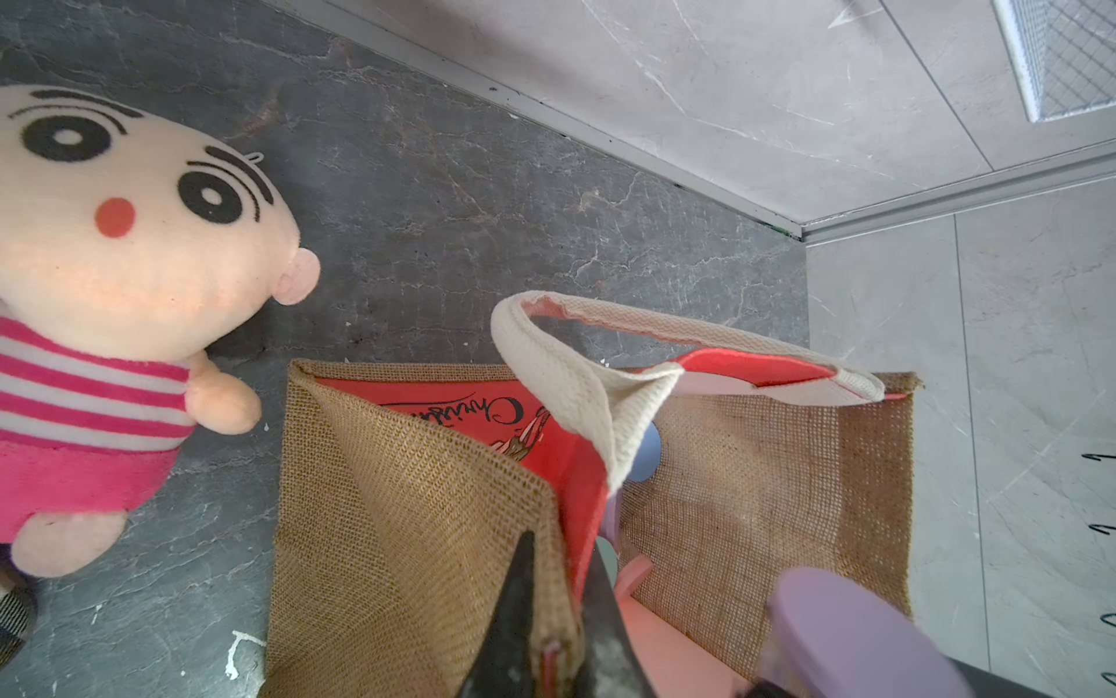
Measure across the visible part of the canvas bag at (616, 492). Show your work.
True size ≈ 34.7 cm
Opposite edges: (280, 495), (909, 490)
Size in pixels = sqrt((909 - 280)^2 + (495 - 490)^2) = 629 px
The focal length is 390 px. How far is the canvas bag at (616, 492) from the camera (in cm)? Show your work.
Distance = focal length * true size / size in pixels = 390 * 34.7 / 629 = 21.5 cm
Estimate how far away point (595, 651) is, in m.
0.063
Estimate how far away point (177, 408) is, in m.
0.182
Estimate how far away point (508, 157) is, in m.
0.350
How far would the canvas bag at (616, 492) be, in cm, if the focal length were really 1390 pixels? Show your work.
Distance = focal length * true size / size in pixels = 1390 * 34.7 / 629 = 76.7 cm
